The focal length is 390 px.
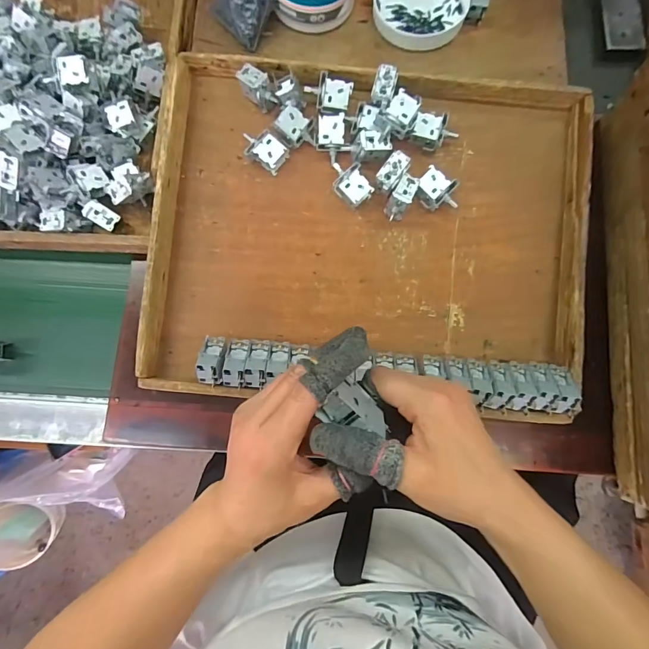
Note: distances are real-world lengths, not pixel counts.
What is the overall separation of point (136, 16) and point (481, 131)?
1.512 ft

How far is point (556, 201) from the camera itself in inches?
18.92

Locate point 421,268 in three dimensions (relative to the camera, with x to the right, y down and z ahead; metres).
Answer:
(0.119, -0.069, 0.475)

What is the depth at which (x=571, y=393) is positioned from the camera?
0.42 meters

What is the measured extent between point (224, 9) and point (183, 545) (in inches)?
23.00

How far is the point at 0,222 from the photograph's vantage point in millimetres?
468

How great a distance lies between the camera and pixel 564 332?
1.499 feet

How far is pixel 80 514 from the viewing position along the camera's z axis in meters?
1.08

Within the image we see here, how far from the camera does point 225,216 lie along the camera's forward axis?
1.556 ft

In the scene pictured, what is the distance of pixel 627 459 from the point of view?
1.465 feet

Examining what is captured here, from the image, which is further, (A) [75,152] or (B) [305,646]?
(A) [75,152]

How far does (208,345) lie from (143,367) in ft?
0.25

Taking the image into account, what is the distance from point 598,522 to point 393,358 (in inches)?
43.76

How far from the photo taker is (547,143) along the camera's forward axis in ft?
1.60

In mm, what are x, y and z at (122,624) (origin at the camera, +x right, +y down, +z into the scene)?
(-134, 199, 257)

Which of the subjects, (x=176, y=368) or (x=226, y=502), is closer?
(x=226, y=502)

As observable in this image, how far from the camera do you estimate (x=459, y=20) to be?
1.655 ft

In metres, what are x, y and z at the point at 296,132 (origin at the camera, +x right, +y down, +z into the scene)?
(-0.032, -0.225, 0.455)

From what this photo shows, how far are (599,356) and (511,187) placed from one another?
245mm

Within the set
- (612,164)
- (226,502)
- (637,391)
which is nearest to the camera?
(226,502)

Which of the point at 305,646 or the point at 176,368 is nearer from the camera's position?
the point at 305,646

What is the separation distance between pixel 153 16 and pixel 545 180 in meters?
0.56

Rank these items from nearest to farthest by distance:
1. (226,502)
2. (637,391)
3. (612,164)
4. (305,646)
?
(305,646), (226,502), (637,391), (612,164)
